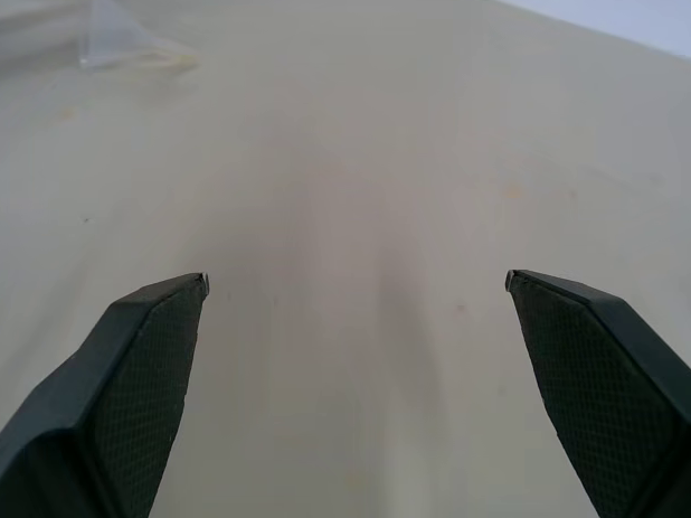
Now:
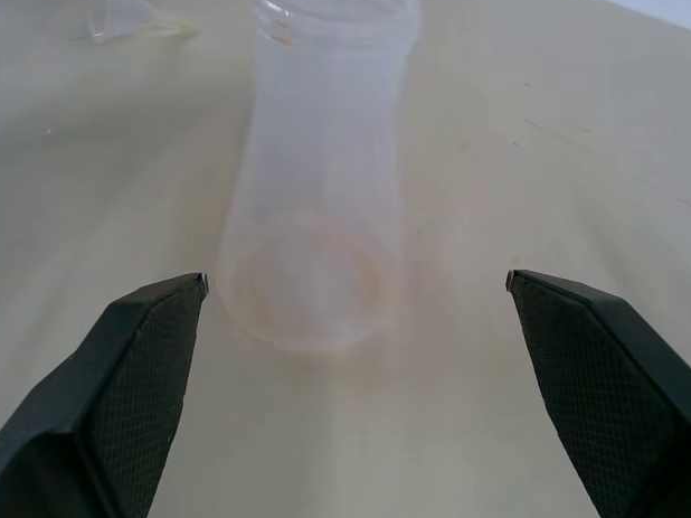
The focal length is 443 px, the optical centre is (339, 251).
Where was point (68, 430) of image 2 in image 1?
on the gripper
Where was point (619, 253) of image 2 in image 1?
[618, 283]
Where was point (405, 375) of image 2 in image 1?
[363, 404]
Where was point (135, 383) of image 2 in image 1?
on the gripper
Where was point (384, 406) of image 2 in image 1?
[334, 439]
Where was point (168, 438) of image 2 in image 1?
on the gripper
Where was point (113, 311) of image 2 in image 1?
on the gripper
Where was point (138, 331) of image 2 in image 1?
on the gripper
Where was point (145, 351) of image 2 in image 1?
on the gripper
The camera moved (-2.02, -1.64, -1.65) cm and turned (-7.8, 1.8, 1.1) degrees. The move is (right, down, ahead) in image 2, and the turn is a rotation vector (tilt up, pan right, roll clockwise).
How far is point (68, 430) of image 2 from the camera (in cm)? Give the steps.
In image 1: it moves with the camera, so can't triangulate
Estimated depth ≈ 5.3 cm
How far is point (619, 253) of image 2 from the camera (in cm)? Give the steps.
In image 1: (618, 283)
Lens distortion: small
With the camera's turn undone = (618, 283) rotated by (7.8, -1.8, -1.1) degrees = (599, 217)
Parallax in y = 217 − 253 = -36 px
Pixels from centre = 217 − 251 = -34 px
Depth = (focal length × move down − pixels from centre × move ahead) / parallax = (443 × (-1.64) − (-34) × (-1.65)) / (-36) = (-726.52 − 56.1) / (-36) = -782.62 / (-36) = 21.7 cm
